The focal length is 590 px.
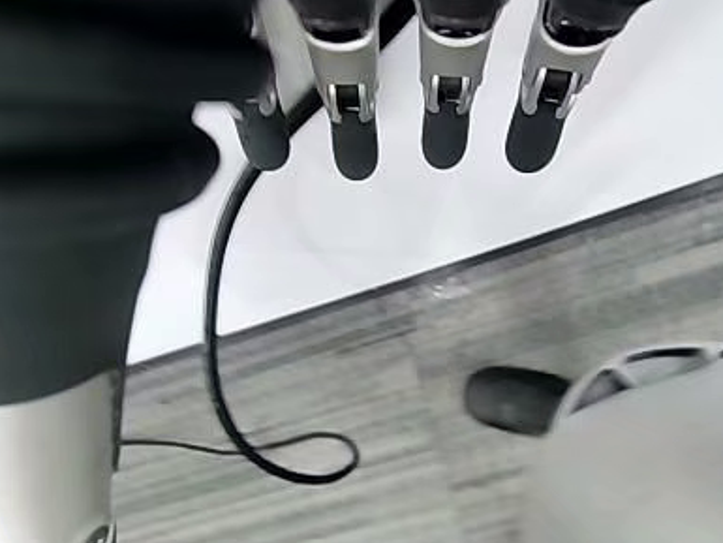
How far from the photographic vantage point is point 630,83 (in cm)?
48.0

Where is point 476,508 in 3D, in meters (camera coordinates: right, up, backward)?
(0.119, -0.248, -0.620)

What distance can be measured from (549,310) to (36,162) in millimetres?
601

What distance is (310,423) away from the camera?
657mm

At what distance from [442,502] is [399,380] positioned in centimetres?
13.6

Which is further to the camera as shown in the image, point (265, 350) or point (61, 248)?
point (265, 350)

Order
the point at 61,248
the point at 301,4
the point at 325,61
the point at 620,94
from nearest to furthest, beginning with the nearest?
1. the point at 61,248
2. the point at 301,4
3. the point at 325,61
4. the point at 620,94

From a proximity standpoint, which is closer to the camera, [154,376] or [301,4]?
[301,4]

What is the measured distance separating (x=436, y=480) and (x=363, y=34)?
0.571m

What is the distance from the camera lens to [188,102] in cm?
6.5

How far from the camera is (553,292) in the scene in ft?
2.015

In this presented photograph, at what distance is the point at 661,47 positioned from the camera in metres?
0.462

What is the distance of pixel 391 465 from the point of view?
63.8 cm

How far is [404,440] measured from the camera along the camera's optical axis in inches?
25.05

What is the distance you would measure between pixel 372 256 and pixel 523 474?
0.273 m

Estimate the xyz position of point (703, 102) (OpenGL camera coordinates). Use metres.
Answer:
(0.274, 0.135, -0.505)

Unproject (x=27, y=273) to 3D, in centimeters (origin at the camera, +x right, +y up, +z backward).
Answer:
(-3.5, 0.0, -6.0)

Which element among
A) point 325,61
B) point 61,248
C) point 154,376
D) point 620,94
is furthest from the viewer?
point 154,376

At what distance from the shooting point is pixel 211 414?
2.227 ft

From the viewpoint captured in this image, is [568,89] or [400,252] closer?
[568,89]

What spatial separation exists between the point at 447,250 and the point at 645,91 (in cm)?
21.0

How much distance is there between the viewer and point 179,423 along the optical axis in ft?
2.251

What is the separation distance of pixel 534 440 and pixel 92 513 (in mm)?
574
